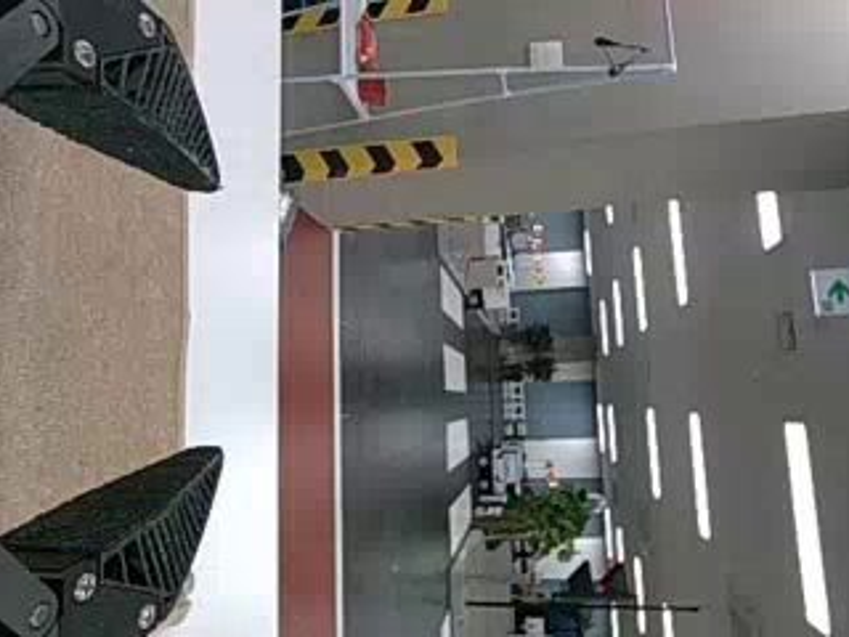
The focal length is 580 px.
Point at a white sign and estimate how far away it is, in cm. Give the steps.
Position in the image: (837, 285)
Endpoints: (838, 268), (841, 313)
Apparent span = √((841 - 838)² + (313 - 268)²) = 45 px
Real span ≈ 22.0 cm
Distance from the camera = focal length · real span / apparent span = 580 · 22.0 / 45 = 283.6 cm
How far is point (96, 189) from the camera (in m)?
0.33
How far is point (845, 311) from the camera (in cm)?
275.4
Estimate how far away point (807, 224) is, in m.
3.41
